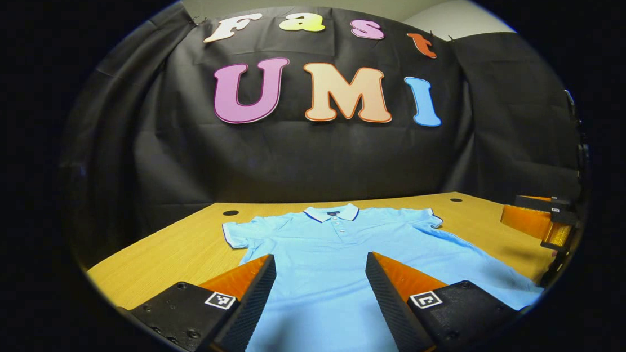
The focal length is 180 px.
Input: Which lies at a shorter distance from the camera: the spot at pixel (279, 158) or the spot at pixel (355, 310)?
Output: The spot at pixel (279, 158) and the spot at pixel (355, 310) differ in depth, and the closer of them is the spot at pixel (355, 310).
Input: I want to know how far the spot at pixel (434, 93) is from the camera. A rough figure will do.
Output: The z-distance from the camera to the spot at pixel (434, 93) is 63cm.
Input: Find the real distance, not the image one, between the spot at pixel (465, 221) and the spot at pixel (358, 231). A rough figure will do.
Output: The distance of the spot at pixel (465, 221) from the spot at pixel (358, 231) is about 28cm.
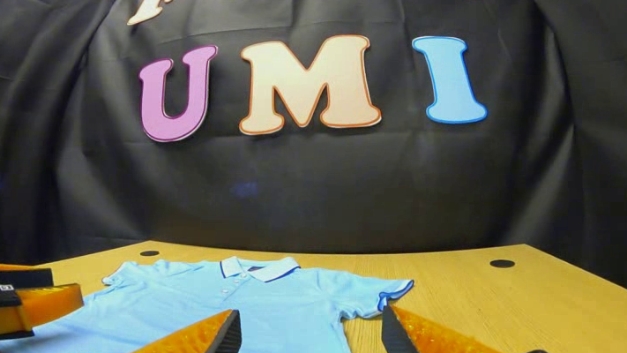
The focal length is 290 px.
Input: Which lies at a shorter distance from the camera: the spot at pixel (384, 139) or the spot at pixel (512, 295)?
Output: The spot at pixel (384, 139) and the spot at pixel (512, 295) differ in depth, and the closer of them is the spot at pixel (512, 295).
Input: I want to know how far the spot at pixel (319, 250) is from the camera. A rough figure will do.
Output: The z-distance from the camera to the spot at pixel (319, 250) is 71cm.
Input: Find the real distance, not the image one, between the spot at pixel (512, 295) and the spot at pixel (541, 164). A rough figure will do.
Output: The distance of the spot at pixel (512, 295) from the spot at pixel (541, 164) is about 48cm.
